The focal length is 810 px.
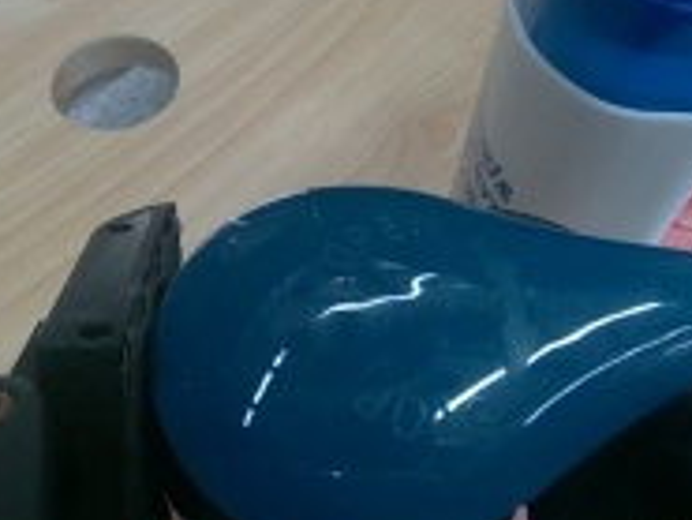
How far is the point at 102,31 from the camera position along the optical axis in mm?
322

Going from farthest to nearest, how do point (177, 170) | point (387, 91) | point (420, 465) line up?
point (387, 91) → point (177, 170) → point (420, 465)

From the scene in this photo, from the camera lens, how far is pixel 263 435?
73 mm

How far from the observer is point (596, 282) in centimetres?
8.0

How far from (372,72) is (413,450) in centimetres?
25.9

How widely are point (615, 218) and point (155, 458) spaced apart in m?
0.083

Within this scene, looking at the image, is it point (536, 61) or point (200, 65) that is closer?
point (536, 61)

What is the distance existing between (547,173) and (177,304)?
0.070 metres

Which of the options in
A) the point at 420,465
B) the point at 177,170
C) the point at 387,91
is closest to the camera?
the point at 420,465

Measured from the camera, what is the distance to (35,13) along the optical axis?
1.068 feet

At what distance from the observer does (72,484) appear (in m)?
0.075

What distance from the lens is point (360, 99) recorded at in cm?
30.8

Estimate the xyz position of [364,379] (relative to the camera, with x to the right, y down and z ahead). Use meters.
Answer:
(0.001, 0.011, 0.074)

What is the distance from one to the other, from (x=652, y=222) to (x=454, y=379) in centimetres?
7.2

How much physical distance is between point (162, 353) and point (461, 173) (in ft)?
0.315

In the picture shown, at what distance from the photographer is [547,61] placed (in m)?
0.117

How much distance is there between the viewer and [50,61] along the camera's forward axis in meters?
0.312

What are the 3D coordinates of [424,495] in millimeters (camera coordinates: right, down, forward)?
(7, 21, 73)

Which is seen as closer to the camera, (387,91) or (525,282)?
(525,282)

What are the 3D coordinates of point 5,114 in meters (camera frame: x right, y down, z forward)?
(-0.130, -0.056, 0.298)

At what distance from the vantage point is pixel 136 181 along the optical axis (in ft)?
0.932

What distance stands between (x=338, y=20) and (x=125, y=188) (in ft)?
0.375
